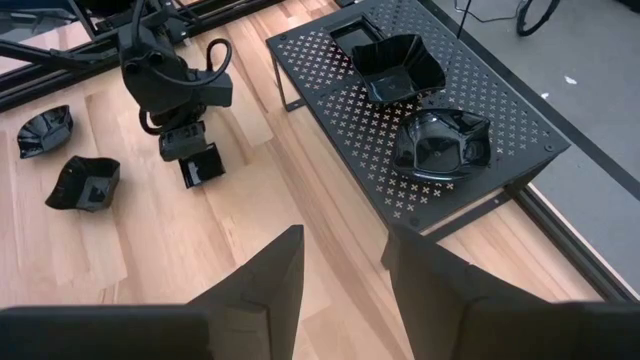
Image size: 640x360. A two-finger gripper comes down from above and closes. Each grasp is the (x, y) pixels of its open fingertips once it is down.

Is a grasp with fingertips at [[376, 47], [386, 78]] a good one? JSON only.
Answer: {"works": true}

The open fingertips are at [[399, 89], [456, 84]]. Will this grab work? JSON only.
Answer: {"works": true}

